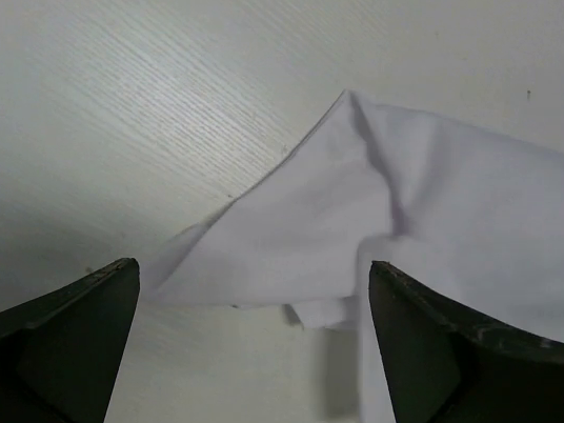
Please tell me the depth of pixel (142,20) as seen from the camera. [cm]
24.6 centimeters
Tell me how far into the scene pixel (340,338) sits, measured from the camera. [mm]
343 millimeters
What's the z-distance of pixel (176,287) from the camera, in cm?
27.7 centimeters
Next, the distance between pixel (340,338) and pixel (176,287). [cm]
14.8 centimeters
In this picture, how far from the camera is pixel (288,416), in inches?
13.1 inches
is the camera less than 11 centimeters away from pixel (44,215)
no
